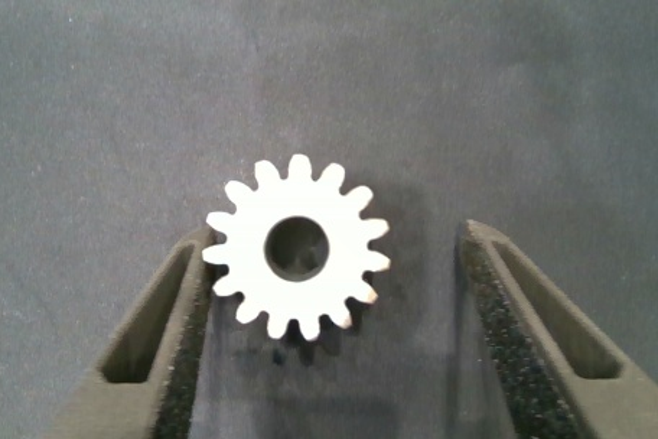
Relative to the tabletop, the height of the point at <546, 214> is 0.0in.
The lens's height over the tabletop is 5.1in.
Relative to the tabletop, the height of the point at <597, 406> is 2.3in.
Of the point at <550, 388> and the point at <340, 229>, the point at <340, 229> is lower.
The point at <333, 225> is 0.9in above the tabletop.
